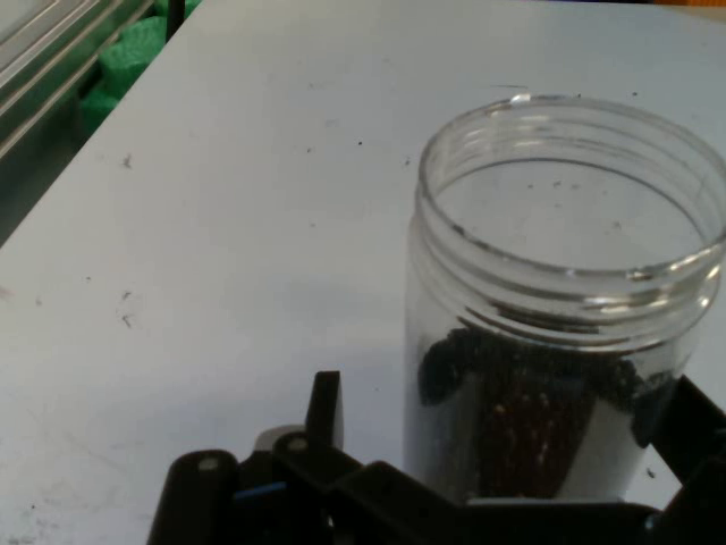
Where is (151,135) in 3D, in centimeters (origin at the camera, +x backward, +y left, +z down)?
(-50.5, 15.5, -10.0)

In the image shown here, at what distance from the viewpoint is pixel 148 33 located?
76.2 centimetres

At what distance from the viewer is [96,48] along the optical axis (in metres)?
0.748

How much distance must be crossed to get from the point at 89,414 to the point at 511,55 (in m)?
0.440

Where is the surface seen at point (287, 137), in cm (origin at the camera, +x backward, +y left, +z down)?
(-49.7, 5.5, -9.7)

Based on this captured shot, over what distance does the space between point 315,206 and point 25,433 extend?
20.8cm

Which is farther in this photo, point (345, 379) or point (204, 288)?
point (204, 288)

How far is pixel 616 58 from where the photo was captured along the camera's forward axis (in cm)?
56.9

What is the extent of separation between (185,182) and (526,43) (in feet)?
1.059

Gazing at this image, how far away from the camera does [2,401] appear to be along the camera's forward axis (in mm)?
330

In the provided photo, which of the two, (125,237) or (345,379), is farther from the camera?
(125,237)

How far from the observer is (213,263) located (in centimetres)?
39.8

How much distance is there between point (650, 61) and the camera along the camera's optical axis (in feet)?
1.842

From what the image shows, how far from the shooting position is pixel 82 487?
0.965ft

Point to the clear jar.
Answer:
(562, 305)

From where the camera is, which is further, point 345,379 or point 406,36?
point 406,36

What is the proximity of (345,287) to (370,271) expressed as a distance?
0.062 ft

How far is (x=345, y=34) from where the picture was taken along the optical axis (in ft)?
2.045
